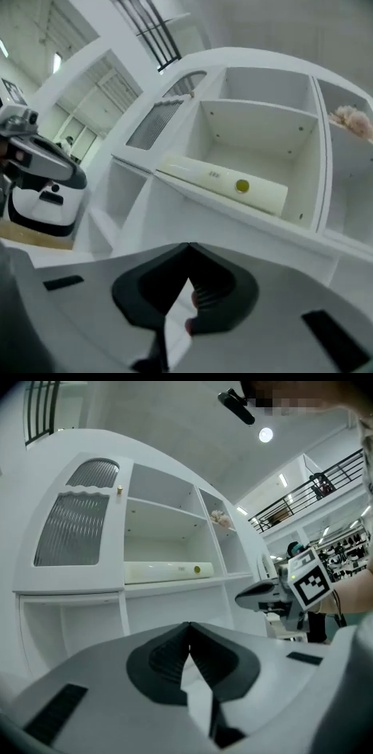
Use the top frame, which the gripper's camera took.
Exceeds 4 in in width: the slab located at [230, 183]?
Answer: no
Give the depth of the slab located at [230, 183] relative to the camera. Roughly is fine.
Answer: Roughly 23 cm from the viewpoint.
